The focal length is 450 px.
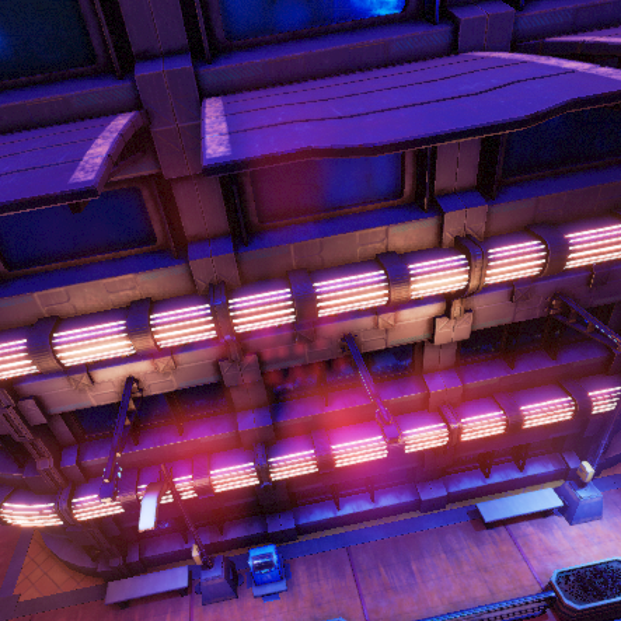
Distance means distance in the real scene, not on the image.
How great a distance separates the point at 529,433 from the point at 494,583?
443 cm

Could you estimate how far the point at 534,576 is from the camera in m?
12.4

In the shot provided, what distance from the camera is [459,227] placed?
929 cm

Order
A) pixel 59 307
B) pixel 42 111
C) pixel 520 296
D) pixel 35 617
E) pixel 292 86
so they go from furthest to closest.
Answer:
pixel 35 617 → pixel 520 296 → pixel 59 307 → pixel 42 111 → pixel 292 86

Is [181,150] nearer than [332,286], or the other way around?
[181,150]

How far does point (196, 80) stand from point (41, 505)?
10.3 metres

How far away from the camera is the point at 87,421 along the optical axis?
36.0ft

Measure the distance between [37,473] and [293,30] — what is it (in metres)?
11.0

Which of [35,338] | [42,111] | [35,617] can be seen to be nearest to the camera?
[42,111]

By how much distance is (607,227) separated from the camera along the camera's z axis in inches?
369

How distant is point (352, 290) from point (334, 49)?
3873mm

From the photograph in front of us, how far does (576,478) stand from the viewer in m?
14.9

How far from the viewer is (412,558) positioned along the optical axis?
1311 cm

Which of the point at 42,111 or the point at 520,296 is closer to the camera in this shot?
the point at 42,111

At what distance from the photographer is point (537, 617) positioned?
11487mm

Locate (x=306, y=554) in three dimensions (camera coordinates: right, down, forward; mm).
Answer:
(-147, 7760, 13470)

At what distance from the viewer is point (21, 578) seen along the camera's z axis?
13.5 meters

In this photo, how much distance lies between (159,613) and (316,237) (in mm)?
11880

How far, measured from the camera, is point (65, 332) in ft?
27.0

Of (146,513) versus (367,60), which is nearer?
(367,60)

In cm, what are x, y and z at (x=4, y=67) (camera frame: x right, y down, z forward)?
(-482, -377, 728)

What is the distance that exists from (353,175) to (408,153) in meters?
1.09

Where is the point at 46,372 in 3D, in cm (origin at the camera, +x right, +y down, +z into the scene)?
(-507, 120, 829)
